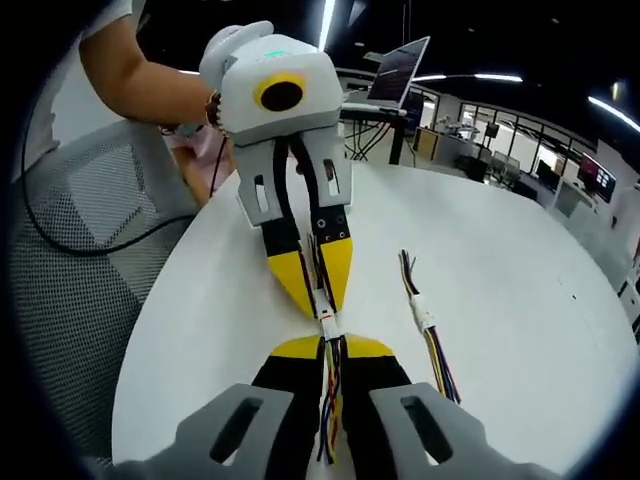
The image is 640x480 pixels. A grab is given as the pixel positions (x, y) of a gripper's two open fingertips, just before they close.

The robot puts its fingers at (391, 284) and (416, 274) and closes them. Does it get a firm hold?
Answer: No

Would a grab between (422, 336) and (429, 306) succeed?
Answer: No

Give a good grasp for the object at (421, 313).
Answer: [[410, 327], [439, 314]]

